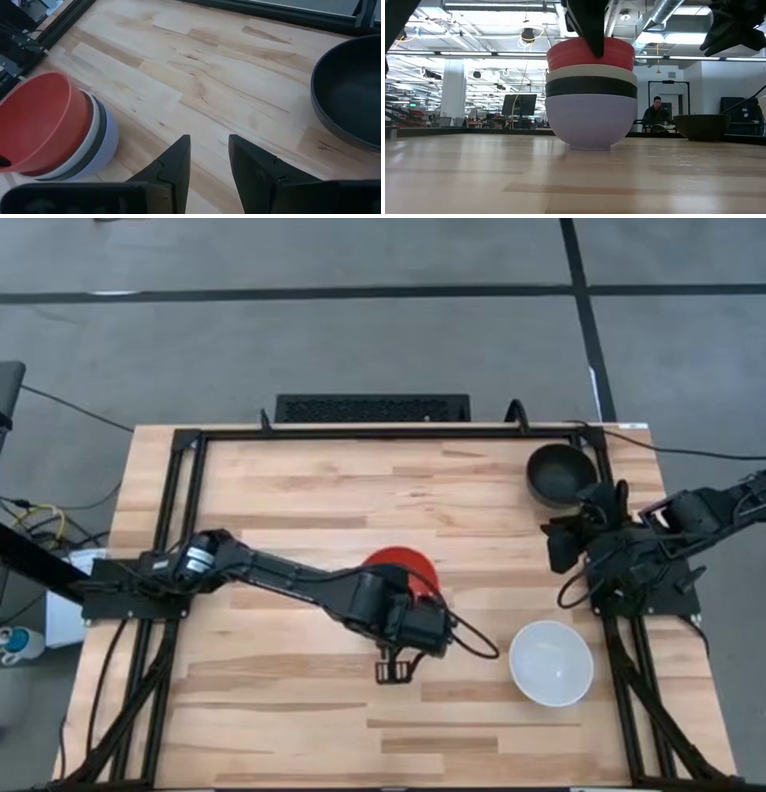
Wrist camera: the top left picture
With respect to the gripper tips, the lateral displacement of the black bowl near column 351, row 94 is 22.0 centimetres right.
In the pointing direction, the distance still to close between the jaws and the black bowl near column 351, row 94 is 16.9 centimetres.
